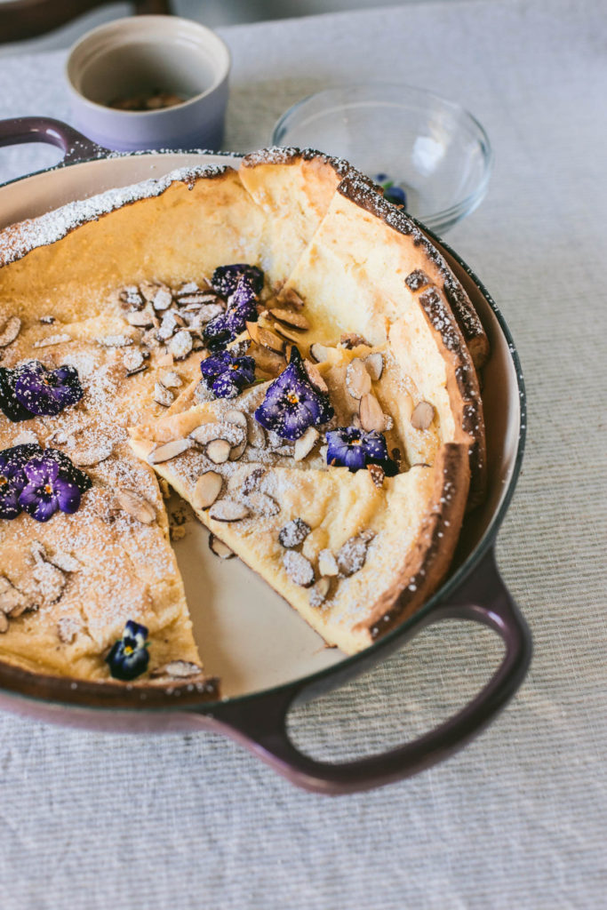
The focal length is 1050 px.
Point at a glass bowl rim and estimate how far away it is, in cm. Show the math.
Position in the image: (430, 99)
Endpoints: (312, 91), (489, 179)
Size in the image = √((489 − 312)² + (179 − 91)²) = 198 px
Actual size ≈ 10.3 cm
Depth = focal length × actual size ÷ size in the image = 1050 × 10.3 ÷ 198 = 54.6 cm
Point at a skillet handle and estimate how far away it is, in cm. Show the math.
Position in the image: (420, 751)
Endpoints: (273, 767), (530, 634)
Size in the image = √((530 − 273)² + (767 − 634)²) = 289 px
Actual size ≈ 9.9 cm
Depth = focal length × actual size ÷ size in the image = 1050 × 9.9 ÷ 289 = 36.0 cm
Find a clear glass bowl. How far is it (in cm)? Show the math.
Position in the image: (400, 145)
Endpoints: (298, 103), (487, 179)
Size in the image = √((487 − 298)² + (179 − 103)²) = 204 px
Actual size ≈ 11.3 cm
Depth = focal length × actual size ÷ size in the image = 1050 × 11.3 ÷ 204 = 58.2 cm
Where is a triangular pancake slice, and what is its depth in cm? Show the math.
Position in the image: (329, 518)
Endpoints: (135, 439), (441, 575)
Size in the image = √((441 − 135)² + (575 − 439)²) = 335 px
Actual size ≈ 13.7 cm
Depth = focal length × actual size ÷ size in the image = 1050 × 13.7 ÷ 335 = 42.9 cm
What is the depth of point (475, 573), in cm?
37.8
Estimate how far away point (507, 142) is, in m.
0.606
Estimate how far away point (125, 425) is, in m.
0.461
